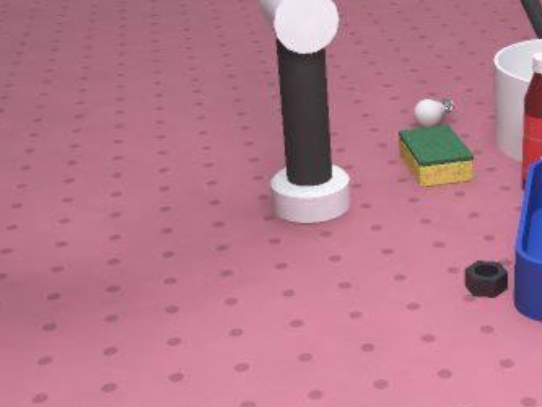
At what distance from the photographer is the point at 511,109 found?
41.75 inches

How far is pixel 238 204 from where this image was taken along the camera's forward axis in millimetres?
1034

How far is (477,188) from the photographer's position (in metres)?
1.024

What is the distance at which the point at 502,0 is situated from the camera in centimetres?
166.0

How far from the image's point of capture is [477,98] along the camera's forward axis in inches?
49.46

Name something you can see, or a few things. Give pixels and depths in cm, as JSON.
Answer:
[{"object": "nut", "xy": [485, 279], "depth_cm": 82.9}, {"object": "bulb", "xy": [432, 111], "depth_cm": 116.0}]

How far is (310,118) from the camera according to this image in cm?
94.7

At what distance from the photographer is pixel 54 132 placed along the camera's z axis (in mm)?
1250
